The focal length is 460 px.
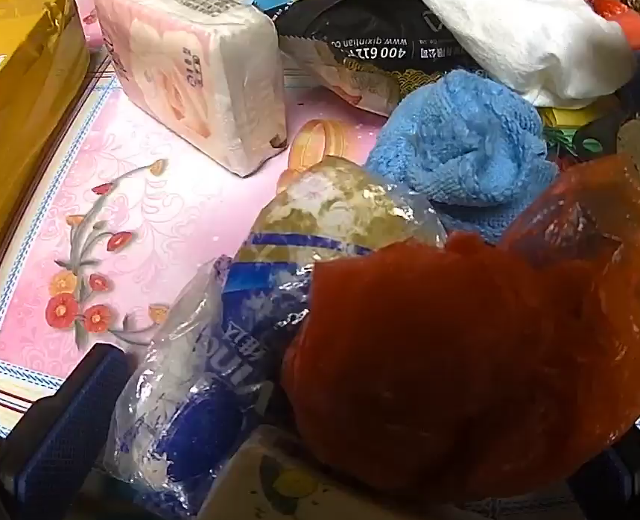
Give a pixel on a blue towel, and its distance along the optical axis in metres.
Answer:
(457, 151), 0.107 metres

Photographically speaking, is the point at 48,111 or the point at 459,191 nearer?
the point at 459,191

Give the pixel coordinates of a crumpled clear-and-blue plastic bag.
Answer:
(213,360)

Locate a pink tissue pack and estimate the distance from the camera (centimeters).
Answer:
(189, 66), 11.4 centimeters

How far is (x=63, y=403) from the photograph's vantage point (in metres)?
0.081

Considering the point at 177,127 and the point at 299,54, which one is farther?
the point at 177,127

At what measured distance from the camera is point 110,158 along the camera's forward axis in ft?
0.508

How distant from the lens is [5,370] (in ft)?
0.369

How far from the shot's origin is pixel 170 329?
0.322ft

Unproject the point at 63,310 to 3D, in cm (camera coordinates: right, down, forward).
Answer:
(-7.7, 1.7, 12.4)

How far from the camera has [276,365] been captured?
86mm

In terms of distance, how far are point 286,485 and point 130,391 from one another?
44 millimetres

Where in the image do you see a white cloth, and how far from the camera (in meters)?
(494, 0), 0.121 meters

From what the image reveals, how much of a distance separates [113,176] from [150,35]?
0.055 m

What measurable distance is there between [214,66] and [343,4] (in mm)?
54

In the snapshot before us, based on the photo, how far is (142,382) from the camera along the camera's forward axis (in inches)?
3.69

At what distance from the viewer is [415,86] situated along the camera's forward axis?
142mm

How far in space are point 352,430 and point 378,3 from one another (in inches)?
5.17

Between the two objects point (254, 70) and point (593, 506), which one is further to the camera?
point (254, 70)

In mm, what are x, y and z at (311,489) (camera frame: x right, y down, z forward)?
(-1, 38, 69)

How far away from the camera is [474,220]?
4.43 inches
